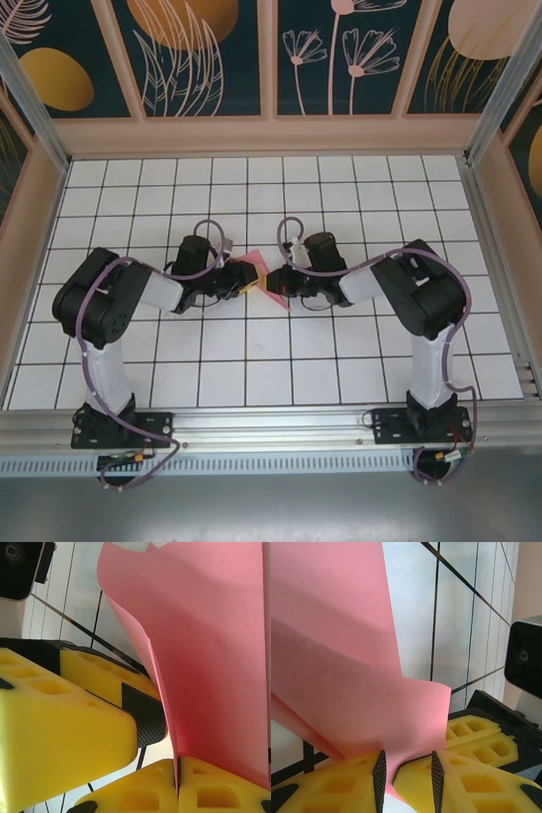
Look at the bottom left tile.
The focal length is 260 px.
Input: Tell me whether the paper near (219, 647) is left or right of the end effector. Answer in JSON.
Output: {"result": "right"}
Input: For alignment with the paper near (219, 647), how much vertical motion in the tool frame does the gripper need, in millimetres? A rough figure will do. Answer in JSON. Use signs: + is up.
Output: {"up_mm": 39}
Input: The paper near (219, 647) — how far ahead of the fingertips along the approach axis, in millimetres? A rough figure will do. Answer in JSON.
Output: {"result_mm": 22}
